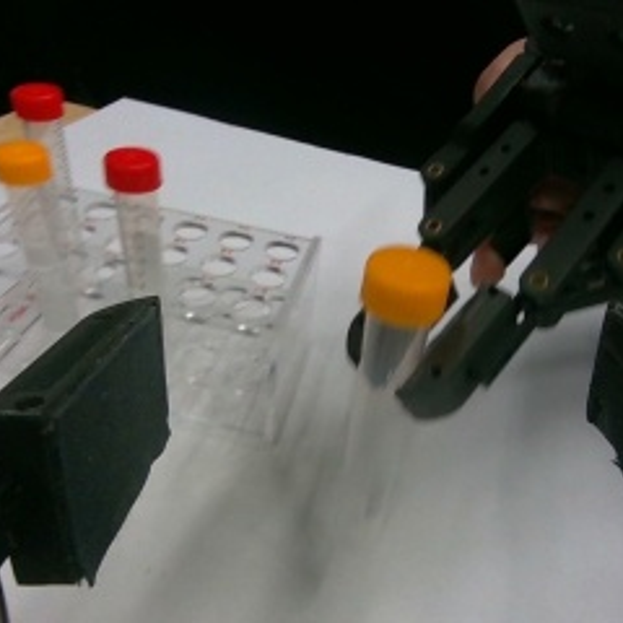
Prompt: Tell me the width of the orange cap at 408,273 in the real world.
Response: Best guess: 0.021 m.

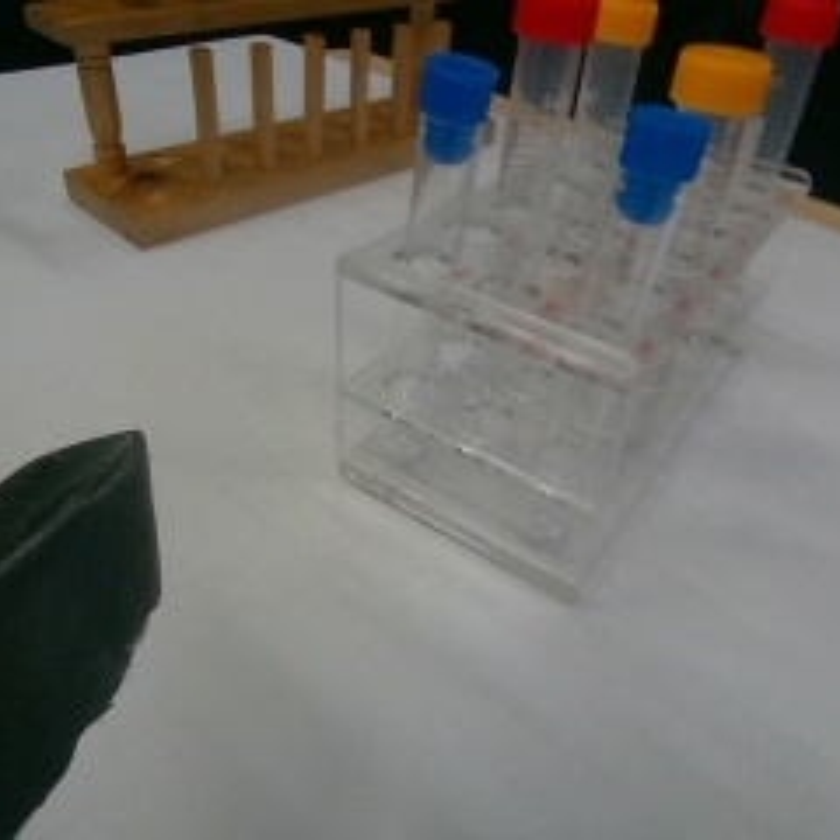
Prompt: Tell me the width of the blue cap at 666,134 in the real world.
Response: Best guess: 0.015 m.

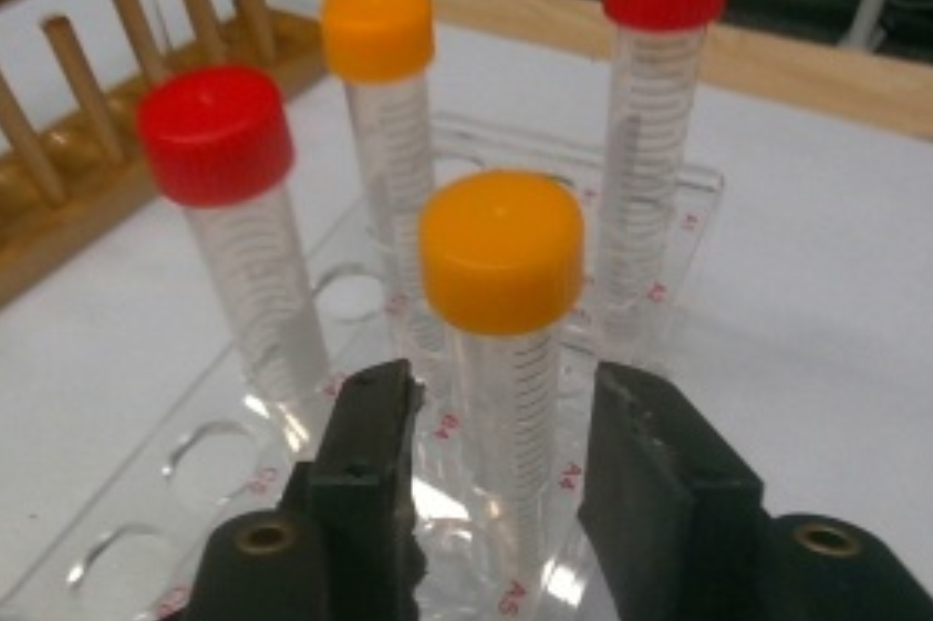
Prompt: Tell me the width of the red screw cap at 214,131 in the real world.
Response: Best guess: 0.020 m.

